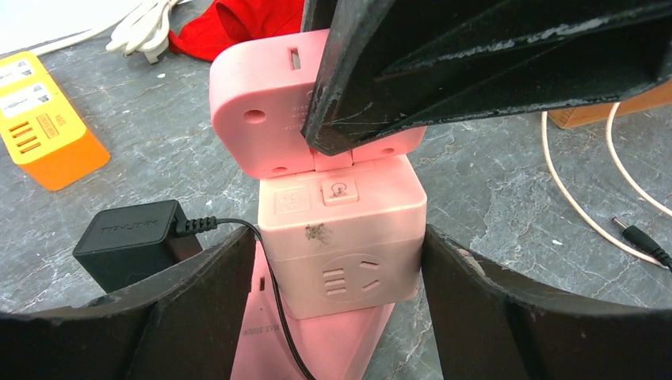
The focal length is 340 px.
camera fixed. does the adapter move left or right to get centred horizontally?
Right
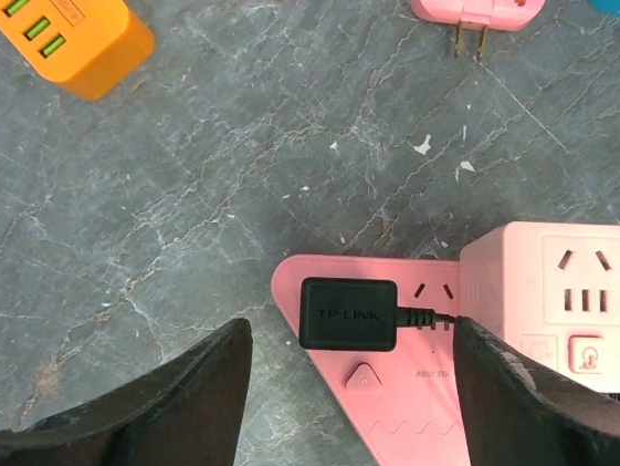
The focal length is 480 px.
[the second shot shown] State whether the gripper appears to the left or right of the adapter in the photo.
Right
